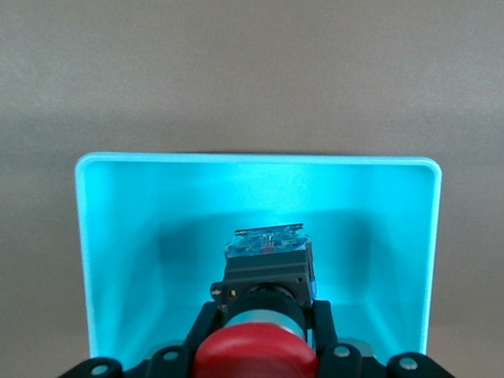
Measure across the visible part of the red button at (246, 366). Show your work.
Physical size ≈ 3.6 cm
Edges: (194, 366), (317, 366)
Size in the image = 317 - 194 = 123 px
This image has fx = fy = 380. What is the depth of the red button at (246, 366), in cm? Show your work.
Distance = focal length × physical size / size in the image = 380 × 3.6 / 123 = 11.1 cm
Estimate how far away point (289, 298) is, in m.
0.140
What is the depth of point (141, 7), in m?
0.203
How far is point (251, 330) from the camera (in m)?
0.110
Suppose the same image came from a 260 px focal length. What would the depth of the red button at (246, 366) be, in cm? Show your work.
Distance = focal length × physical size / size in the image = 260 × 3.6 / 123 = 7.6 cm
